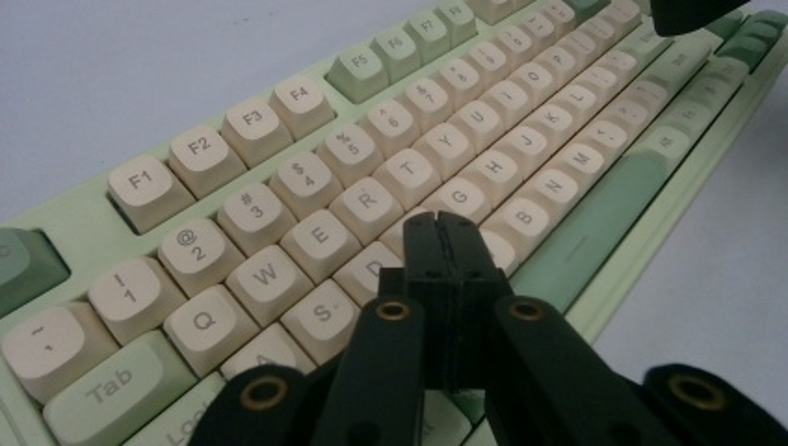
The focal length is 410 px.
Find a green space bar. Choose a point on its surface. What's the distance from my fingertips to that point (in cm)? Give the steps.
Where the fingertips would meet: pixel (428, 250), depth ≈ 11.4 cm
Green space bar: pixel (551, 279), depth ≈ 11.9 cm
Ahead = object depth - fingertip depth = 11.9 - 11.4 = 0.5 cm
Right of the fingertips ≈ 3.7 cm
Down from the fingertips ≈ 0.9 cm
Total distance = √(ahead² + right² + down²) = √(0.5² + 3.7² + 0.9²) = 3.8 cm
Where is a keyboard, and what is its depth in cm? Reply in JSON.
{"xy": [543, 121], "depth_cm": 15.4}
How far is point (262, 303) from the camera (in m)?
0.11
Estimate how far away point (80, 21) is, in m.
0.21
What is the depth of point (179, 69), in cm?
19.8
